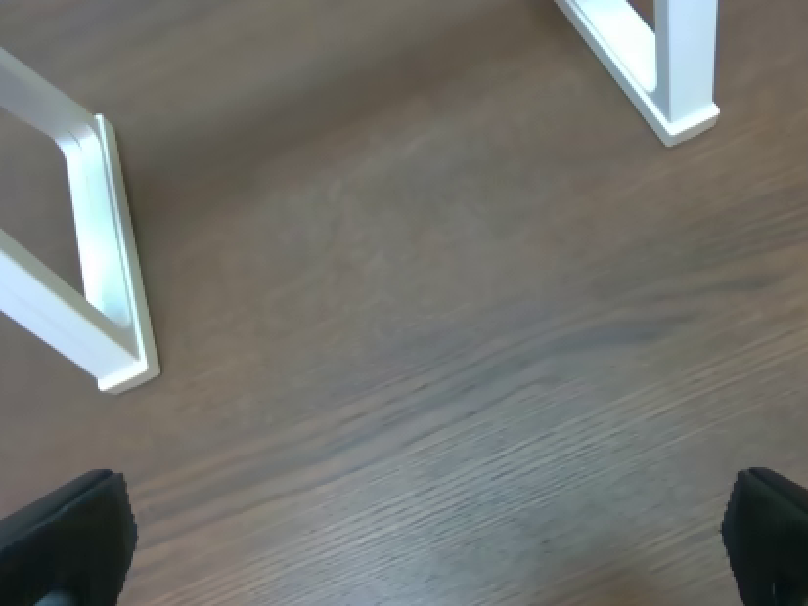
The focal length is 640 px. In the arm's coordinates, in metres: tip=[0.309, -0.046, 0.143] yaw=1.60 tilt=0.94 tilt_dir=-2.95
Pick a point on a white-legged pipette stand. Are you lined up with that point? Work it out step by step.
White-legged pipette stand: pixel (98, 260)
Going straight down, the gripper lands at: (519, 536)
Error right in the image ~ -0.202 m
Error up in the image ~ 0.123 m
Image right, in the arm's axes = (cos(yaw), sin(yaw)) = (cos(1.60), sin(1.60)) = (-0.029, 1.000)
Image up, in the arm's axes = (-sin(yaw), cos(yaw)) = (-1.000, -0.029)
Move = error right * image right + error up * image up = -0.202 * (-0.029, 1.000) + 0.123 * (-1.000, -0.029) = (-0.117, -0.206) m
Target = tip + move = (0.309, -0.046) + (-0.117, -0.206) = (0.192, -0.252) m
Distance to move = sqrt((-0.117)**2 + (-0.206)**2) = 0.237 m
Lined up (within 0.02 m)? 0.237 >= 0.02, so no
